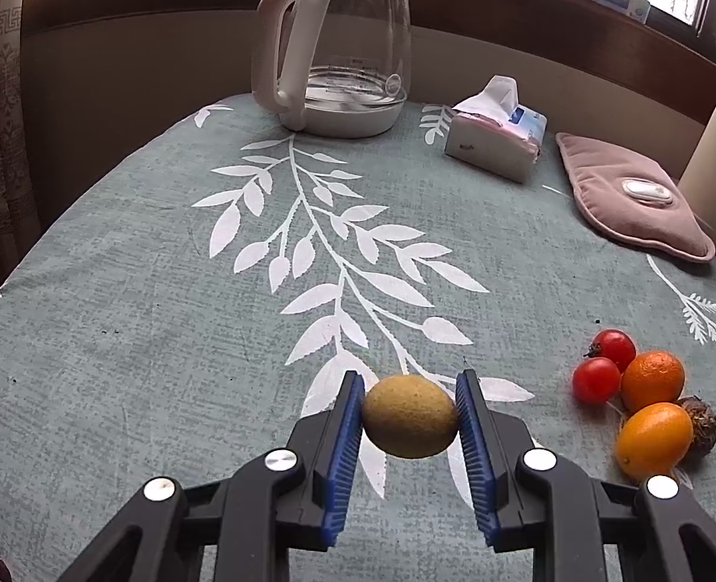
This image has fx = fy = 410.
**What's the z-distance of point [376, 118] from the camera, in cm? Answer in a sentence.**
The range from the camera to point [376, 118] is 40.8 cm.

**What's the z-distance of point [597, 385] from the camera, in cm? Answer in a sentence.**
The range from the camera to point [597, 385] is 18.5 cm.

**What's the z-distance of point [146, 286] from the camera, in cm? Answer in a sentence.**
The range from the camera to point [146, 286] is 21.8 cm.

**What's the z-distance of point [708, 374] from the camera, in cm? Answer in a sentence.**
The range from the camera to point [708, 374] is 21.4 cm.

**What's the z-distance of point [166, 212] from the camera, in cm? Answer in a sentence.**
The range from the camera to point [166, 212] is 26.6 cm.

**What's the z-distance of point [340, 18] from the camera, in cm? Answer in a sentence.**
The range from the camera to point [340, 18] is 34.7 cm.

